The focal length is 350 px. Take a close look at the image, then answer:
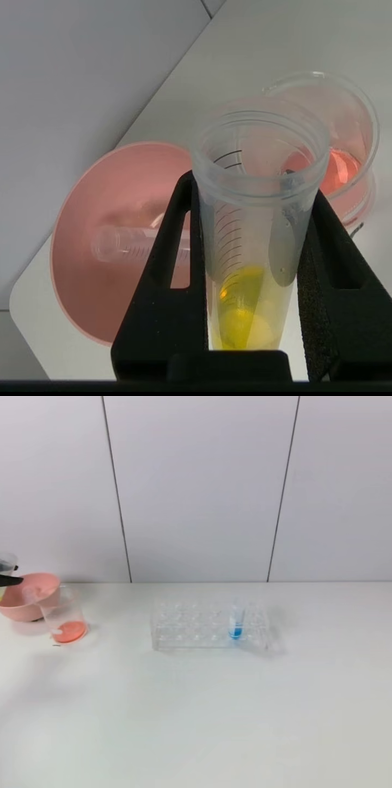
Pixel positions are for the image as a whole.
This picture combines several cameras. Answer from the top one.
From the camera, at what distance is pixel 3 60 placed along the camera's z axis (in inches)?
10.46

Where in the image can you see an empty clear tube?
(126, 244)

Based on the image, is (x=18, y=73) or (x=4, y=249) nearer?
(x=18, y=73)

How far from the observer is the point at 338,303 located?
72mm

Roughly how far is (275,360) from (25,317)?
380 mm

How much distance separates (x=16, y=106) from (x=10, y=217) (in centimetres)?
11.4

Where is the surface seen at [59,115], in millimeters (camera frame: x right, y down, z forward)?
(-122, -72, 322)

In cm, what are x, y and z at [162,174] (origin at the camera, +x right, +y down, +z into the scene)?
(-2.7, -1.8, 30.1)

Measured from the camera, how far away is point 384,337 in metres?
0.06

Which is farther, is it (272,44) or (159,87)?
(159,87)

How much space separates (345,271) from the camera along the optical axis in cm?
8.2

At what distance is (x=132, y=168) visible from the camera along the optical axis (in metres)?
0.30

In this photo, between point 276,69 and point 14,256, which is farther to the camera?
point 14,256

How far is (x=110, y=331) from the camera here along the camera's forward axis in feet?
0.85

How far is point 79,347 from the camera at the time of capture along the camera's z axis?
341 mm

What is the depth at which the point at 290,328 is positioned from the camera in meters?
0.27

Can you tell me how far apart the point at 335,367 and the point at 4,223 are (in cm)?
35.3

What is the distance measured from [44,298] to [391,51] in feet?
1.34
